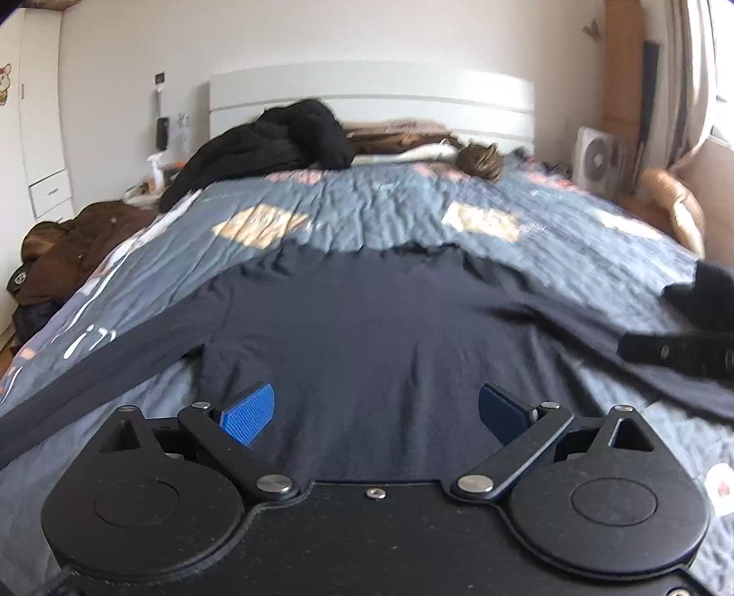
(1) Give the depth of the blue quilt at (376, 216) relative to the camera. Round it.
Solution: Roughly 79 centimetres
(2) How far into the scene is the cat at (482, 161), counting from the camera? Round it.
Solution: Roughly 115 centimetres
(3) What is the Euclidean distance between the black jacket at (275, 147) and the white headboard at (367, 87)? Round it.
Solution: Roughly 61 centimetres
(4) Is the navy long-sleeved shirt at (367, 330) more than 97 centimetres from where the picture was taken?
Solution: No
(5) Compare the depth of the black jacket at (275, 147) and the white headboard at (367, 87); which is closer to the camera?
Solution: The black jacket
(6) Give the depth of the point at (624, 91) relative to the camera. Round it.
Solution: Roughly 129 centimetres
